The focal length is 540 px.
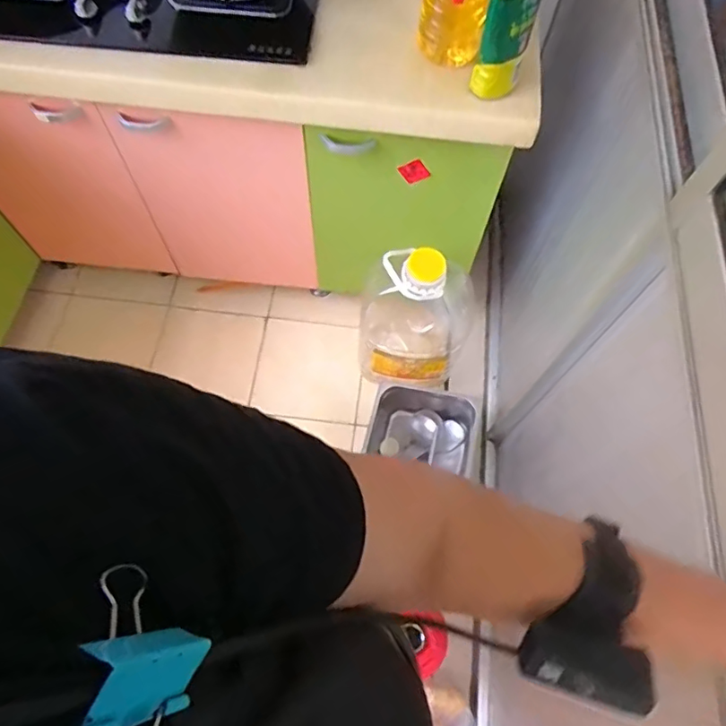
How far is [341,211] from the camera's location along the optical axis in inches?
48.30

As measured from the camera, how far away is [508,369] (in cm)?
150.1

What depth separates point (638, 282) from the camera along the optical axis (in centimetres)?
76.1

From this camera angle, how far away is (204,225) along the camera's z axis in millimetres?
1461

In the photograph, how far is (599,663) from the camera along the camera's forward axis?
30.2cm

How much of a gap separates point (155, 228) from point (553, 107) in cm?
109.4

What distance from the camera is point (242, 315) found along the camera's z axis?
1670mm

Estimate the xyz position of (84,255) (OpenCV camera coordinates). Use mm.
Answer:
(-791, -304, 1539)

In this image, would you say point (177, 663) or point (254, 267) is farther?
point (254, 267)

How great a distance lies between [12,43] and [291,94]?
526mm

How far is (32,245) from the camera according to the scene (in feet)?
4.823

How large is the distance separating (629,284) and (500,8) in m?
0.460

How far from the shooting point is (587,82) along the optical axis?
114.6cm

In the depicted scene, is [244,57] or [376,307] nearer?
[244,57]

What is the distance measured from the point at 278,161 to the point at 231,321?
62.4 centimetres

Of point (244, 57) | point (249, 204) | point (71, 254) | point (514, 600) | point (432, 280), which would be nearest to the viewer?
point (514, 600)

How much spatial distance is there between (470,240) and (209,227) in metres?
0.702

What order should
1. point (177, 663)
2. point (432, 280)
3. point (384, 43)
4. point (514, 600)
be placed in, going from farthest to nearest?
1. point (432, 280)
2. point (384, 43)
3. point (514, 600)
4. point (177, 663)

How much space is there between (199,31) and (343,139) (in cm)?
36.1

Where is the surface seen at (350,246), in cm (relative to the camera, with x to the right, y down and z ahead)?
(-2.9, -28.2, 131.5)

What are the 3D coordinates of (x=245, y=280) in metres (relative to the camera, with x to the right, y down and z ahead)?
(-0.357, -0.251, 1.642)

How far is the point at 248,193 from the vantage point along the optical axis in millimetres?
1321

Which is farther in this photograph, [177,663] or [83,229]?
[83,229]
